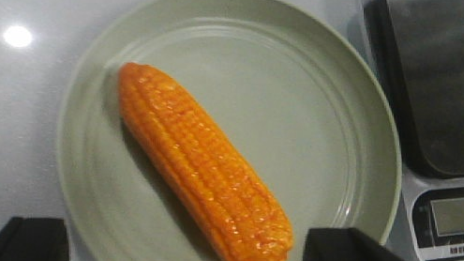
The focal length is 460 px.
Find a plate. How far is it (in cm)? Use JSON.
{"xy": [296, 99], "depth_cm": 29.6}
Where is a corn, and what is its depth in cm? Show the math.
Pixel: (240, 217)
Edges: (173, 188), (232, 146)
Size in the image = sqrt((232 - 173)^2 + (188 - 146)^2) = 72 px
True size ≈ 3.8 cm
Depth = focal length * true size / size in the image = 460 * 3.8 / 72 = 24.3 cm
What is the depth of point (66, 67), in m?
0.278
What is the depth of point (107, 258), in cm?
22.9
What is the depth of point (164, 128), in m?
0.236
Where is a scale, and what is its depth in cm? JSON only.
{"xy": [426, 20], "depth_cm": 29.5}
